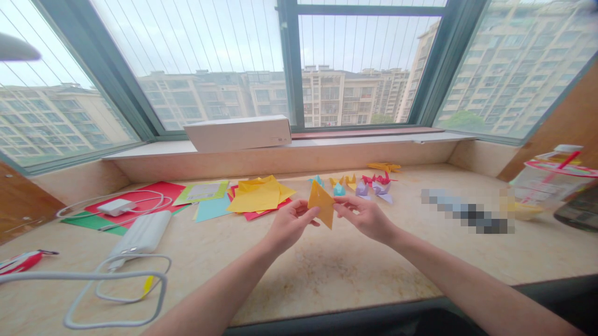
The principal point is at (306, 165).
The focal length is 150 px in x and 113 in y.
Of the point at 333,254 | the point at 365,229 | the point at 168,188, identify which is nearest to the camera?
the point at 365,229

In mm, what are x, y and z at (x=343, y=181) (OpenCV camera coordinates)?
(135, 77, 545)

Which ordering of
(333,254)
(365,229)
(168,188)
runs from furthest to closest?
(168,188), (333,254), (365,229)

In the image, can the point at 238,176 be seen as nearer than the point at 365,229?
No

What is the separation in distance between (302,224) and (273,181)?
0.329 meters

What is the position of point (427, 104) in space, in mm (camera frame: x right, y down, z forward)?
(682, -455, 833)

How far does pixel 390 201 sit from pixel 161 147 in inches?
40.43

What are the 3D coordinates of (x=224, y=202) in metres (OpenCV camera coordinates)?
(-0.262, 0.157, 0.470)

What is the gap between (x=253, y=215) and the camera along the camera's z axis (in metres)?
0.410

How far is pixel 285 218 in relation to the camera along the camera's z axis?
0.890 ft

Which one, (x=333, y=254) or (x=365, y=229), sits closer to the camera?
(x=365, y=229)

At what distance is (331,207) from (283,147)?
395mm

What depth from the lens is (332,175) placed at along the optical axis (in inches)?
25.88

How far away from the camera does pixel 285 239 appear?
0.248 m

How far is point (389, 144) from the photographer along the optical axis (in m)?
0.649

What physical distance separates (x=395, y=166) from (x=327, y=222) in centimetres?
51.3

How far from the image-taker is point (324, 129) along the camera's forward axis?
840 millimetres

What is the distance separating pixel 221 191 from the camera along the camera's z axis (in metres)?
0.540

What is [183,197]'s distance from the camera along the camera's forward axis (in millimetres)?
508

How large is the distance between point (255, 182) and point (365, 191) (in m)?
0.388

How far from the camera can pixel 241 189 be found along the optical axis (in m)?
0.517

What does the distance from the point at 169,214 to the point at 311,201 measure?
16.52 inches
